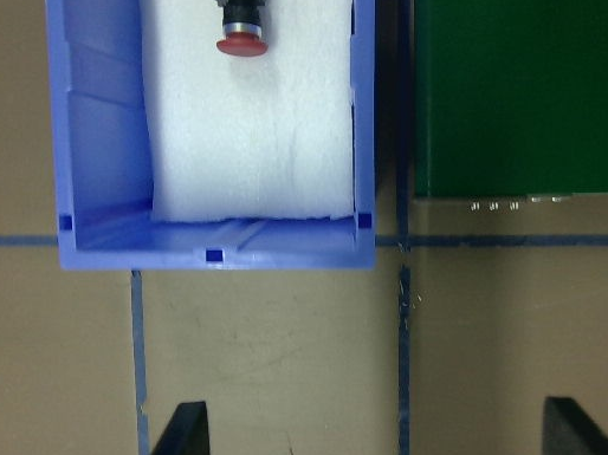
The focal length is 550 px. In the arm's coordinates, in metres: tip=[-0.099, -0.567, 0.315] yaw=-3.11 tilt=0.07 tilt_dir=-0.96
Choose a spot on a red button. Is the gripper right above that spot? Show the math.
Red button: pixel (239, 43)
Spot straight below the gripper: (359, 259)
Offset right in the image ≈ -0.086 m
Offset up in the image ≈ 0.174 m
Image right, in the arm's axes = (cos(yaw), sin(yaw)) = (cos(-3.11), sin(-3.11)) = (-1.000, -0.032)
Image up, in the arm's axes = (-sin(yaw), cos(yaw)) = (0.032, -1.000)
Move = offset right * image right + offset up * image up = -0.086 * (-1.000, -0.032) + 0.174 * (0.032, -1.000) = (0.092, -0.171) m
Goal = tip + move = (-0.099, -0.567) + (0.092, -0.171) = (-0.007, -0.738) m
Distance to move = sqrt(0.092^2 + (-0.171)^2) = 0.194 m
Lined up (within 0.02 m)? 0.194 >= 0.02, so no
